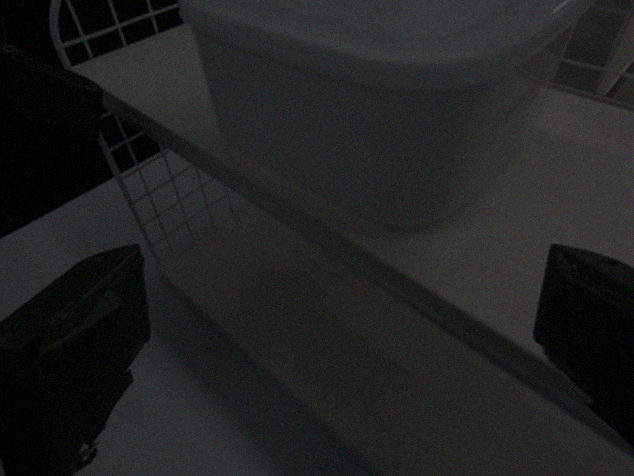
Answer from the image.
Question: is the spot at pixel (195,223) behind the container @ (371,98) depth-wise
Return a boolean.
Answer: true

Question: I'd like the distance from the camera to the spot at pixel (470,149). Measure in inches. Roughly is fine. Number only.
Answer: 6

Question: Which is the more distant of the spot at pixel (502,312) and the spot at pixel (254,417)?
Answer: spot at pixel (254,417)

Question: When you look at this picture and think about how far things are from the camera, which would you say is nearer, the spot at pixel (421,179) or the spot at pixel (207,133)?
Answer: spot at pixel (421,179)

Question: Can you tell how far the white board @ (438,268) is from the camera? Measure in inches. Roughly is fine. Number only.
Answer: 6

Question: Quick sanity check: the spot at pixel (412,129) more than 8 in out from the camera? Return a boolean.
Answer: false

